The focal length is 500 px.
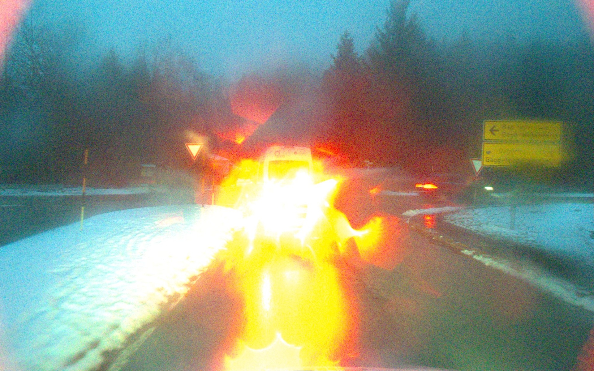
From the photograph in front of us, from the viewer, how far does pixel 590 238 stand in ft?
52.1

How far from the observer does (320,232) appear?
11026 millimetres

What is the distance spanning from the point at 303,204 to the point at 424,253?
9.35 feet

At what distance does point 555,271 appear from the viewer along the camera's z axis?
26.8ft

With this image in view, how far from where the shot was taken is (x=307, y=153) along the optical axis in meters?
19.1

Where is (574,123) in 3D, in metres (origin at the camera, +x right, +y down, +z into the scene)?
(7.84, -1.63, 14.37)

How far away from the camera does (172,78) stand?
22.6 m

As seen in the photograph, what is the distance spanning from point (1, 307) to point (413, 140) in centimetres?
5574

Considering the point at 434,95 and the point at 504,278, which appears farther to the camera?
the point at 434,95

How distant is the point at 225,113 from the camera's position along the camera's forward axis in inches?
924

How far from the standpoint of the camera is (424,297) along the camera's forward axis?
691 centimetres

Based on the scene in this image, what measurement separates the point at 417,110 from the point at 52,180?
38.1 metres

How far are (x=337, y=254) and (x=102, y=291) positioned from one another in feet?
18.5

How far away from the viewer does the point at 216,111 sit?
2331cm

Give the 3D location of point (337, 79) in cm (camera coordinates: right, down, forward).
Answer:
(435, -1212, 6149)

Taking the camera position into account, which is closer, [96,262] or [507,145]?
[96,262]

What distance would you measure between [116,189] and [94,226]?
30.5 metres

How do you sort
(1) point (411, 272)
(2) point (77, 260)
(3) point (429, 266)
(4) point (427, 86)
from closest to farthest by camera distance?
(2) point (77, 260)
(1) point (411, 272)
(3) point (429, 266)
(4) point (427, 86)

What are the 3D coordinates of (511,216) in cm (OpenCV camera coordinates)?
(881, 137, 2100)

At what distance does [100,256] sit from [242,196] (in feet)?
11.7

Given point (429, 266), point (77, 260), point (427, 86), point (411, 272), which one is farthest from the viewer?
point (427, 86)

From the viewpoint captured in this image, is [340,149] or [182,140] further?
[340,149]

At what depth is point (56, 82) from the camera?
39.3 metres
